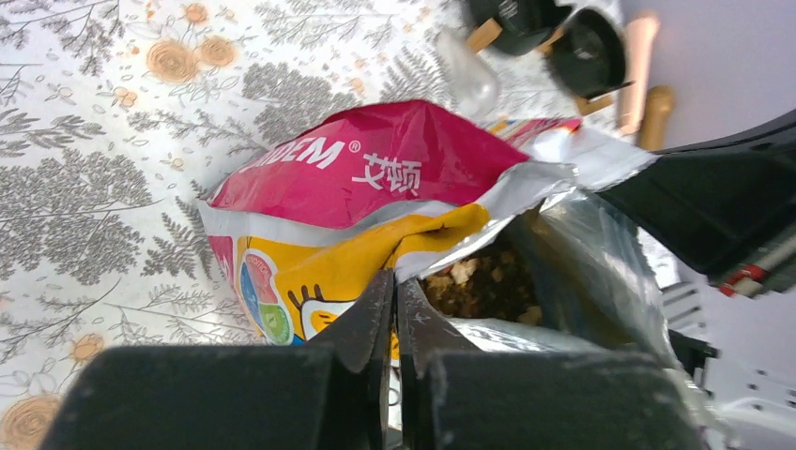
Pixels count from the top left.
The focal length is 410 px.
Is the translucent scoop more than 7 centimetres in width? Answer: no
Which is at a greater distance from the camera, the handle at pixel <642, 28> or the translucent scoop? Answer in a sentence. Answer: The more distant is the handle.
How long does the translucent scoop measure from end to end in cm? Tell me briefly. Answer: Best guess, 10.9 centimetres.
Estimate, in the real 3D scene, the distance from the translucent scoop at pixel <473, 84> to the handle at pixel <642, 28>. In cm, please. Tell me briefly. Answer: Estimated: 40.2 centimetres.
